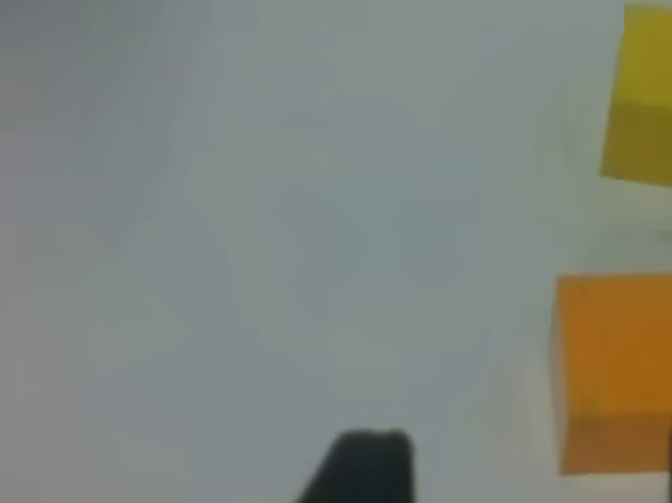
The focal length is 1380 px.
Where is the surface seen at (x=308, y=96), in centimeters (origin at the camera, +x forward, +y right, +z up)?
(46.1, -0.9, 5.1)

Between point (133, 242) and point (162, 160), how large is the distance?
0.105 ft

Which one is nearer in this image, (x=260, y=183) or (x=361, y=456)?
(x=361, y=456)

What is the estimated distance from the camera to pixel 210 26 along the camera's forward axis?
1.582 ft

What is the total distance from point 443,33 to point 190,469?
176 mm

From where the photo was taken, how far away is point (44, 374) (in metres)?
0.409

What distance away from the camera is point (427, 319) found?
0.411 m

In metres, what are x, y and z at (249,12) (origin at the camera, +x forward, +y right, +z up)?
(0.485, -0.030, 0.083)

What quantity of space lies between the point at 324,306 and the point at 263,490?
5.9cm

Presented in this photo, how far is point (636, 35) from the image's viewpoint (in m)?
0.418

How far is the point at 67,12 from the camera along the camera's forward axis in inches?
19.23

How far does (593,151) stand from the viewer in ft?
1.452

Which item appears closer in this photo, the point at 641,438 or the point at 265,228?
the point at 641,438

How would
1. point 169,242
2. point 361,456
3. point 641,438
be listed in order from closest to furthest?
point 361,456 → point 641,438 → point 169,242

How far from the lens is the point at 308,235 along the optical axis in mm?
431

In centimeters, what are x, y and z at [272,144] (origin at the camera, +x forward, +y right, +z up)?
(45.1, -2.1, 3.5)

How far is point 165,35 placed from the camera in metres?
0.480

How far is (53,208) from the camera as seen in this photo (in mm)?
441

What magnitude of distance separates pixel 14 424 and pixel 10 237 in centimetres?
6.4

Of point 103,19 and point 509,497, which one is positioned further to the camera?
point 103,19

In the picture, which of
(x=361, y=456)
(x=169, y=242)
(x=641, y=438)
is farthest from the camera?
(x=169, y=242)

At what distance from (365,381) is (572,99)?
4.92 inches

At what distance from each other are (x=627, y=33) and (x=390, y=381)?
12.9 centimetres
